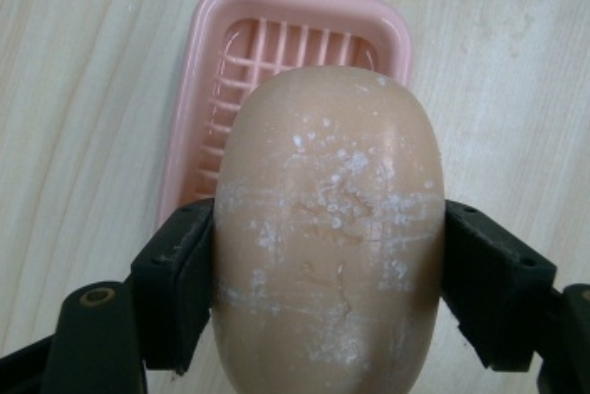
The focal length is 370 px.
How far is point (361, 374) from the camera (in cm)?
7.4
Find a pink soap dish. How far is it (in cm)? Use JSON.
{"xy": [255, 37], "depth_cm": 15.2}
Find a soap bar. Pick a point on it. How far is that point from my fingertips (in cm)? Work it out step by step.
Where the fingertips would meet: at (322, 225), depth ≈ 11.4 cm
Soap bar: at (329, 215), depth ≈ 7.4 cm
Ahead = object depth - fingertip depth = 7.4 - 11.4 = -4.0 cm
Right of the fingertips ≈ -0.2 cm
Down from the fingertips ≈ -0.5 cm
Straight-line distance = √(ahead² + right² + down²) = √((-4.0)² + (-0.2)² + (-0.5)²) = 4.0 cm
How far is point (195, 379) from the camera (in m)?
0.17
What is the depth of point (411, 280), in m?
0.08
